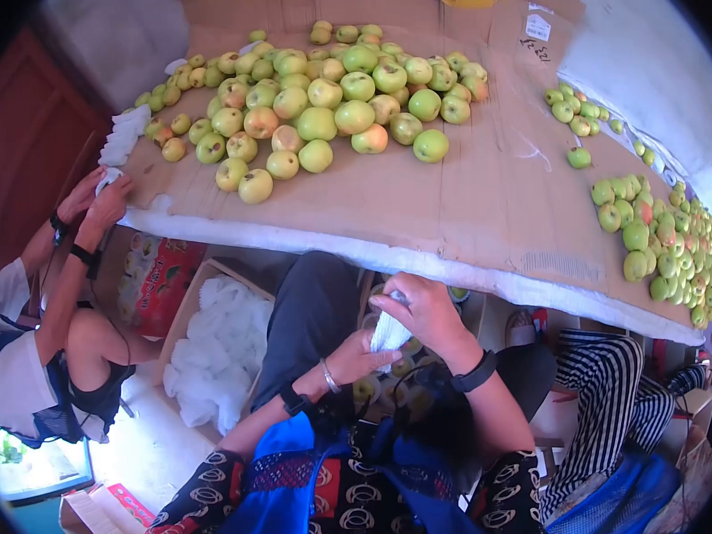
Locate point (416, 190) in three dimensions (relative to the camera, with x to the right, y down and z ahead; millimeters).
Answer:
(105, -134, 458)

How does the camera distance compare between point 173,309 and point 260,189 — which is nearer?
point 260,189

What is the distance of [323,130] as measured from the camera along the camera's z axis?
42.6 cm

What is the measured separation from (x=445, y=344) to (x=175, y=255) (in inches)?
31.73

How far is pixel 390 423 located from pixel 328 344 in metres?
0.162

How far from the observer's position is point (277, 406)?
1.058 ft

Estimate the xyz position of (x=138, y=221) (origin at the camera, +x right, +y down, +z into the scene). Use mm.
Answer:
(-492, -108, 468)

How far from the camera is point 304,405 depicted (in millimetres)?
321

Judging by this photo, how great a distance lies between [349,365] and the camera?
34.1cm

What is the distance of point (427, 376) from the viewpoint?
329mm

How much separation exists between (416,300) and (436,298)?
22 millimetres

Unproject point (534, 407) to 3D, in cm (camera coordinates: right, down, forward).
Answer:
(33.2, 25.7, 37.6)

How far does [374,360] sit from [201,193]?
449mm

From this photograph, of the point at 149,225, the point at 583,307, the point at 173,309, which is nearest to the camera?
the point at 583,307

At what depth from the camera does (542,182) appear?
1.528 ft

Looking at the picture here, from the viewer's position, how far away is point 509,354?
440mm

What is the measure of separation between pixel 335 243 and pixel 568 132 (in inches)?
28.48

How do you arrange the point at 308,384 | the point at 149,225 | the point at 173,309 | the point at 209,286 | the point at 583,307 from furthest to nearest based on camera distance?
the point at 173,309 → the point at 209,286 → the point at 149,225 → the point at 583,307 → the point at 308,384

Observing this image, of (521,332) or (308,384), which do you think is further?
(521,332)

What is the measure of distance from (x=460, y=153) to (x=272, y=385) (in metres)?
0.541

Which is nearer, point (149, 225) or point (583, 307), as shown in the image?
point (583, 307)

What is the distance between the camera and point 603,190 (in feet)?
1.343

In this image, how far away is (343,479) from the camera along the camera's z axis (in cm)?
23.2
